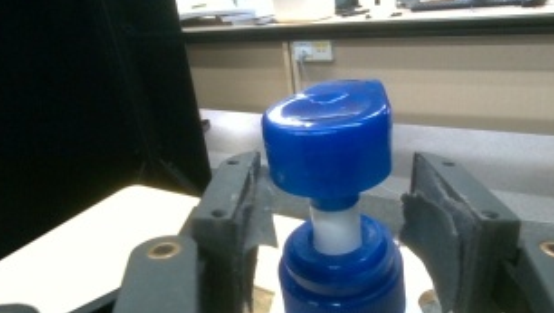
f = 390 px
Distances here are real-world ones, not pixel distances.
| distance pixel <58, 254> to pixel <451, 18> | 0.92 metres |
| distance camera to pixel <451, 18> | 0.91 metres |
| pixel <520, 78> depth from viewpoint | 1.30 metres |
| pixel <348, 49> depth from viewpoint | 1.56 metres |
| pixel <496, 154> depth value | 1.91 metres |
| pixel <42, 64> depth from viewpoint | 1.29 metres |
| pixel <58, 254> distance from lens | 0.55 metres |
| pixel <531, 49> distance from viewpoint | 1.25 metres |
